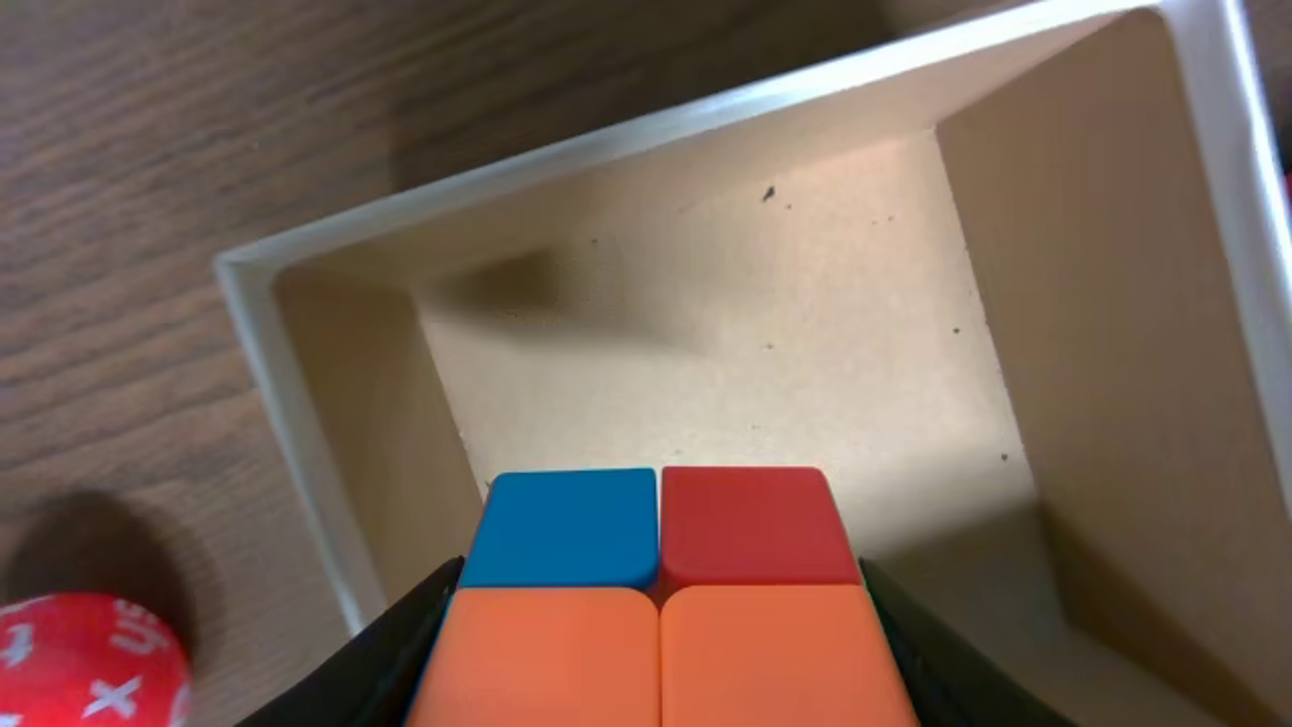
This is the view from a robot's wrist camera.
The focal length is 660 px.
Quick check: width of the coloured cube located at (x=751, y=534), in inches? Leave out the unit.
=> 1
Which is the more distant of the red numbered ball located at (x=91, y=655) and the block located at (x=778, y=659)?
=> red numbered ball
